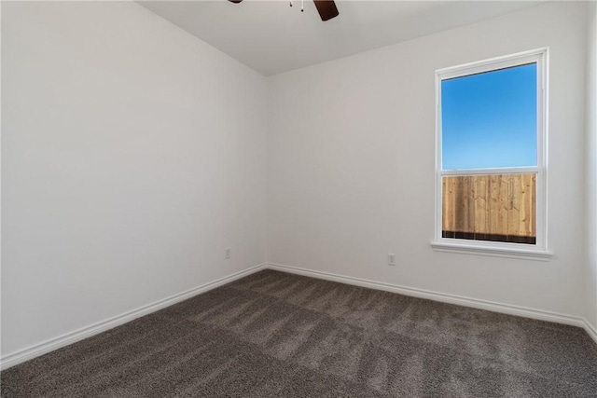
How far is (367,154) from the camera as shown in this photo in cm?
303

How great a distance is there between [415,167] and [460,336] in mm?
1594

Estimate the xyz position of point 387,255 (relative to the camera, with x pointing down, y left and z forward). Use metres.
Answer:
(0.65, -1.01, 2.93)

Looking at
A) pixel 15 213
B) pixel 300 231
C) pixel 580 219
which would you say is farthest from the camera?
pixel 300 231

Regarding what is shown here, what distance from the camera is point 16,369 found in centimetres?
162

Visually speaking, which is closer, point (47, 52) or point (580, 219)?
point (47, 52)

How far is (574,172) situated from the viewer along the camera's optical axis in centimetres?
214

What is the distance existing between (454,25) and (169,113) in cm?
292

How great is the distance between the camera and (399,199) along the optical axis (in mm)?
2848

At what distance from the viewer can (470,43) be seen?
8.17 feet

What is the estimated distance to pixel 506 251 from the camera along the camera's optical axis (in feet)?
7.75

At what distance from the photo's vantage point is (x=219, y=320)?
226 centimetres

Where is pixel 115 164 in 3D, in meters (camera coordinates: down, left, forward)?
(-0.29, 1.52, 2.14)

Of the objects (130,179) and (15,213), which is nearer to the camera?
(15,213)

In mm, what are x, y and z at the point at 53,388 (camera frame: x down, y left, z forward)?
(1079, 1396, 1473)

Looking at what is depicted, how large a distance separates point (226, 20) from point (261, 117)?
1.37 meters

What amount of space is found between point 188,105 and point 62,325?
7.08 feet

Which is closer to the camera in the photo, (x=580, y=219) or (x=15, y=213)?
(x=15, y=213)

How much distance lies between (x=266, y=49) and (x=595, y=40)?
2.87 m

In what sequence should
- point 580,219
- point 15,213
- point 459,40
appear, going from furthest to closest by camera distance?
point 459,40, point 580,219, point 15,213

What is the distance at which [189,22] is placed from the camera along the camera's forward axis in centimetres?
253

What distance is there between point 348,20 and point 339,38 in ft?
0.97

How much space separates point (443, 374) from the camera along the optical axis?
5.23 feet
